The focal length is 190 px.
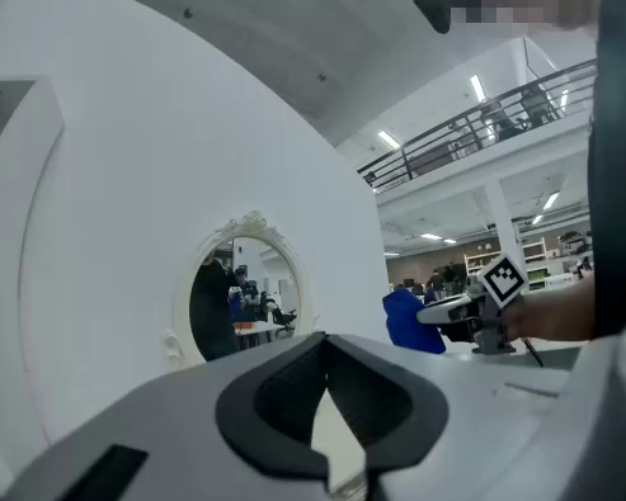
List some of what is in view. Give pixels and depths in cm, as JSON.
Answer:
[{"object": "cloth", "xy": [410, 320], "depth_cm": 32.6}]

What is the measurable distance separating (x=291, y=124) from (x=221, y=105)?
17.16 inches

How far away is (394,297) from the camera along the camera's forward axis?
35.5cm

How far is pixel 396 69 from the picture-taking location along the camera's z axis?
9.118ft

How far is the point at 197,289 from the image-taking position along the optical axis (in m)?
0.617

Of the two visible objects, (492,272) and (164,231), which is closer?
(492,272)

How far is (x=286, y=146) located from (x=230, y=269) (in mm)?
725

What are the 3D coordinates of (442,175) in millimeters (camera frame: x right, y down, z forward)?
(1996, -1146, 2474)

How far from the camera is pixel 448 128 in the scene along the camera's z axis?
2538 millimetres

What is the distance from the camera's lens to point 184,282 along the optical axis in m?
0.566

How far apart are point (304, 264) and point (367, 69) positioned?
447.8cm

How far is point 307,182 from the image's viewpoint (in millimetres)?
1024

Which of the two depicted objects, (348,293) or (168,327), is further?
(348,293)

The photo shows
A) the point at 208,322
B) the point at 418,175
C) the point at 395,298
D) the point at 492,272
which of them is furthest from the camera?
the point at 418,175

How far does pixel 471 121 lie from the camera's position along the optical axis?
87.52 inches

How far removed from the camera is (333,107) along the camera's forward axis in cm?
390.1

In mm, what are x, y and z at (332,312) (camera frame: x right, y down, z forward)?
(95, 316, 944)

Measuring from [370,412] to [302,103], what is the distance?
525.2cm
